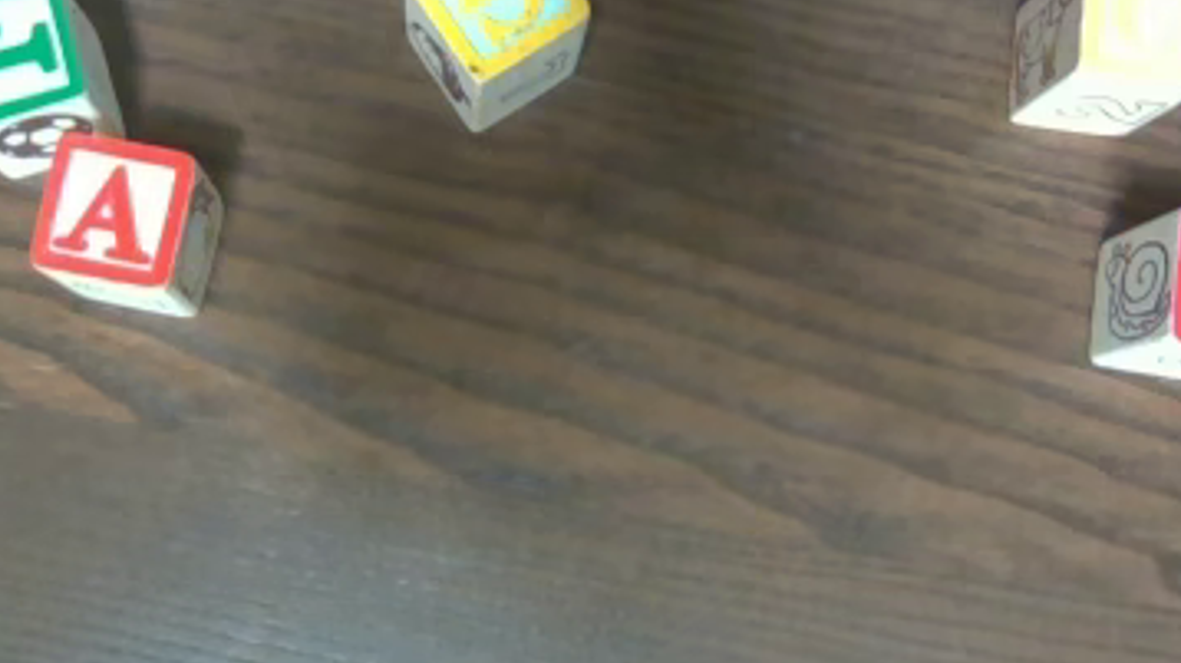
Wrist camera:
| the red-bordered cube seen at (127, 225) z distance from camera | 223 mm. |
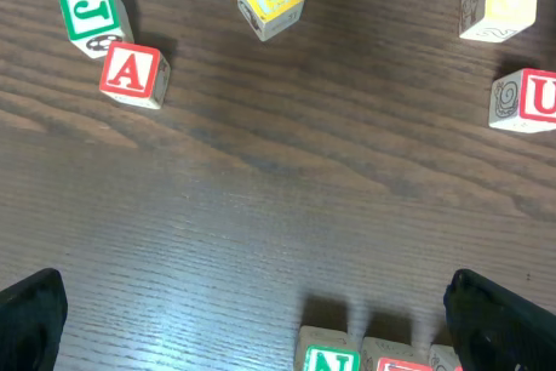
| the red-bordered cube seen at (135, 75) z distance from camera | 222 mm. |
